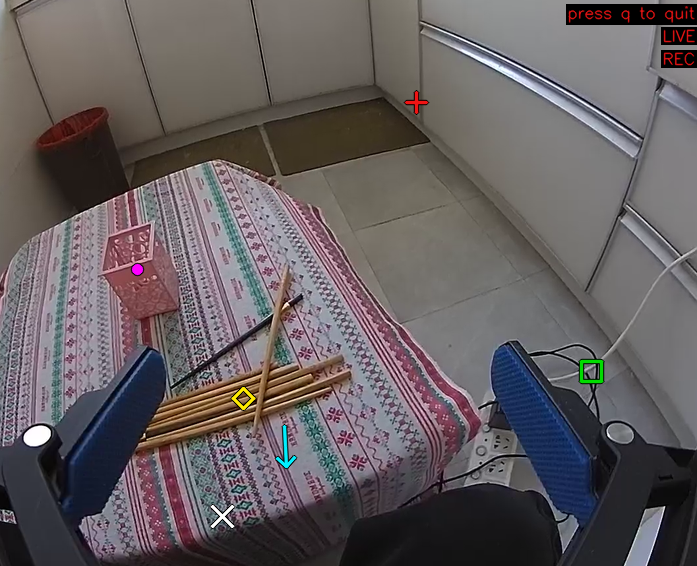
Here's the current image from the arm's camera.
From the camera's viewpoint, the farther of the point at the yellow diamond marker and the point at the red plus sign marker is the point at the red plus sign marker.
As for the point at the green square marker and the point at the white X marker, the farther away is the point at the green square marker.
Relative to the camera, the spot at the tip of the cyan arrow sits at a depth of 0.367 m.
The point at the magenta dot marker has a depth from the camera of 0.440 m.
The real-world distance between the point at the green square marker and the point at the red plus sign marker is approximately 0.901 m.
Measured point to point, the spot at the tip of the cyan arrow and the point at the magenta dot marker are 0.282 m apart.
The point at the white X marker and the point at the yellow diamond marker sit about 0.133 m from each other.
